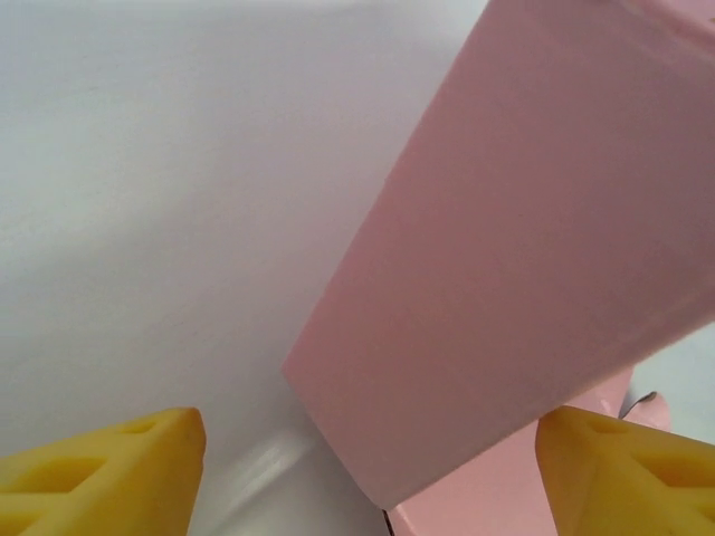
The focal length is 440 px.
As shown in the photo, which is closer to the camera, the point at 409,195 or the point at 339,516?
the point at 409,195

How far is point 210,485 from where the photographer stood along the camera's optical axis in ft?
0.367

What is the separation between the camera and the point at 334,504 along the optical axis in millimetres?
130

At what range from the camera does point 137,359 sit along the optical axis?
0.110 m

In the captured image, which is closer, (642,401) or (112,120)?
(112,120)

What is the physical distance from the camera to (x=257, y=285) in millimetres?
135

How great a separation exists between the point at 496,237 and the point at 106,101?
117 millimetres

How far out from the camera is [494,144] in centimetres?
6.1

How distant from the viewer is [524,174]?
0.059m

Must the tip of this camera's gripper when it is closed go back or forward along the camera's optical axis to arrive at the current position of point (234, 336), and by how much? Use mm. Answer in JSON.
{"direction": "forward", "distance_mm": 33}

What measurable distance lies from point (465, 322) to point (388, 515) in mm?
97

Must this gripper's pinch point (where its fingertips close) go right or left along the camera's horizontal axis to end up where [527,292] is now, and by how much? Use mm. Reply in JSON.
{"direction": "right", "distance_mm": 23}

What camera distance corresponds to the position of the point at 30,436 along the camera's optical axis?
94 mm

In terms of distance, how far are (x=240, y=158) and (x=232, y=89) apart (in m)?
0.026

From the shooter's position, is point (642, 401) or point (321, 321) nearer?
point (321, 321)

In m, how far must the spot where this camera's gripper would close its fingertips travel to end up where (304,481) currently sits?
0.046

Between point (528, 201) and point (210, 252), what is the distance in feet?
0.314

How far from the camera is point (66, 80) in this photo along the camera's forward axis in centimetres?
11.8

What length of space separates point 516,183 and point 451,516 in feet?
0.442

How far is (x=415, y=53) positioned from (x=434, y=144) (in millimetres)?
177

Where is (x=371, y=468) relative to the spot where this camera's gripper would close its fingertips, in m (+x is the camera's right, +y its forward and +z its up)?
(0.002, 0.005, -0.011)

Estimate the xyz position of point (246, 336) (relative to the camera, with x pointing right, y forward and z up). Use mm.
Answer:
(-32, 128, -20)

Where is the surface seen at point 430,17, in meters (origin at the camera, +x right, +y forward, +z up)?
(0.042, 0.236, 0.136)

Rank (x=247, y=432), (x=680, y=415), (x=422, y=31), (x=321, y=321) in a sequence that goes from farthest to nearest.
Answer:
(x=680, y=415) > (x=422, y=31) > (x=247, y=432) > (x=321, y=321)

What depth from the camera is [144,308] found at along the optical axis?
114mm

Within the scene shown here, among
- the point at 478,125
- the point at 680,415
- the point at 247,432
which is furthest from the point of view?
the point at 680,415

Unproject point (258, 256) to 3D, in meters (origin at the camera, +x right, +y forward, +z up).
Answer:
(-0.030, 0.138, 0.004)
